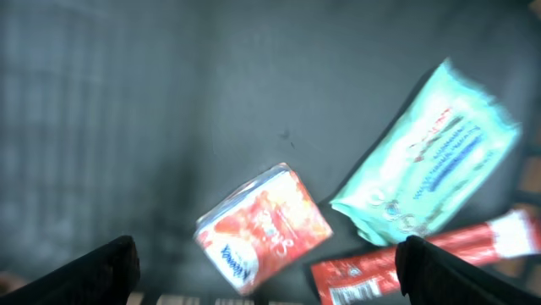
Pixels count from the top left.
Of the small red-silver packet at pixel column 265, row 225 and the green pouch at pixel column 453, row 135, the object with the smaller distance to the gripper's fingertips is the small red-silver packet.
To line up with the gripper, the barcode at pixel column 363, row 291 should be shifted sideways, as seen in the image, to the left.
